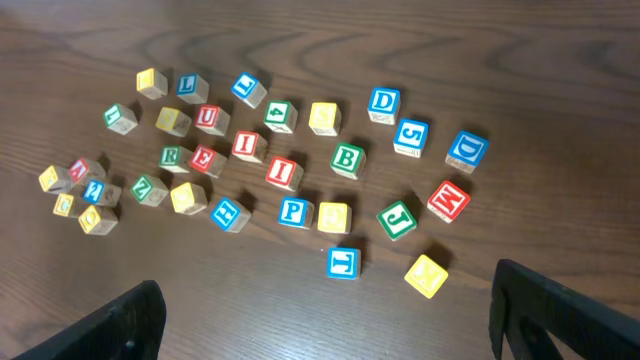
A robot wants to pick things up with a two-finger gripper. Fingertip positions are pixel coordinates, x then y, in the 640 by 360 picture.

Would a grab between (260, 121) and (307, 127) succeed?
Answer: Yes

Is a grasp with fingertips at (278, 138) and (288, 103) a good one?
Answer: Yes

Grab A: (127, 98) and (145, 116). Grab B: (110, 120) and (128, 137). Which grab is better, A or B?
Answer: B

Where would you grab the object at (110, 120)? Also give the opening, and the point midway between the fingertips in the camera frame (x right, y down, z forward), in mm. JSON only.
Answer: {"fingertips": [[110, 133], [141, 109]], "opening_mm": 63, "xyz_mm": [-294, -87, 494]}

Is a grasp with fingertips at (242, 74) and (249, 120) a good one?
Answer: Yes

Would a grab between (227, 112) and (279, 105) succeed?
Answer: No

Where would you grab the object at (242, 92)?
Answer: [[234, 115], [271, 73]]

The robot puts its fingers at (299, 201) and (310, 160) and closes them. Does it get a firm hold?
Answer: No

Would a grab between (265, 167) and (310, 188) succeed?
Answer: Yes

